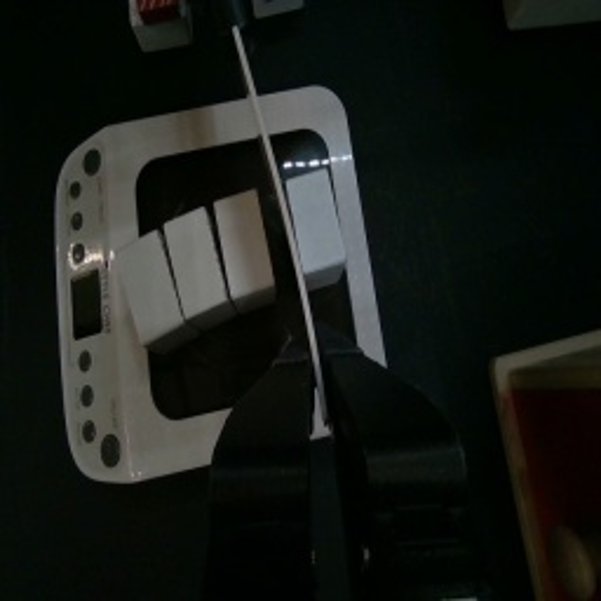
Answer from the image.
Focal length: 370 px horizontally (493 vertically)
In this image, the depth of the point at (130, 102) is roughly 252 millimetres.
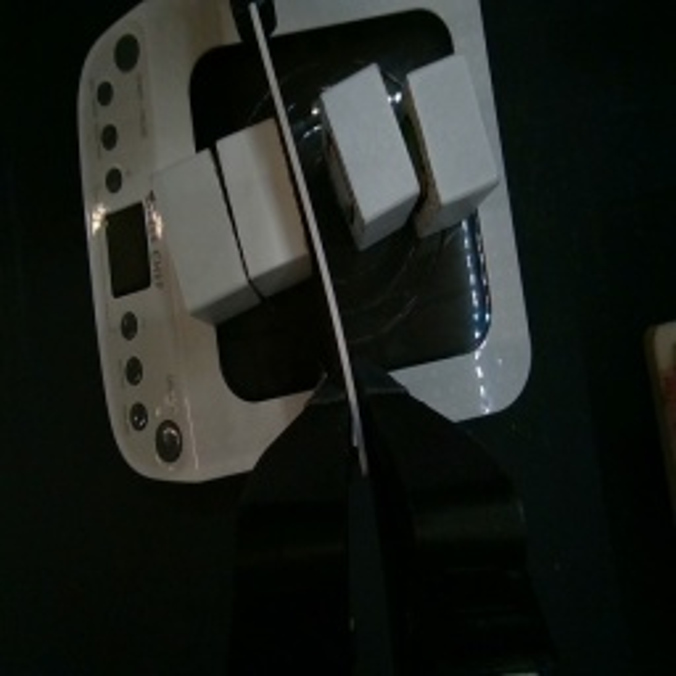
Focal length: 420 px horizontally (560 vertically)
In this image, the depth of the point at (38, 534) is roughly 180 millimetres.
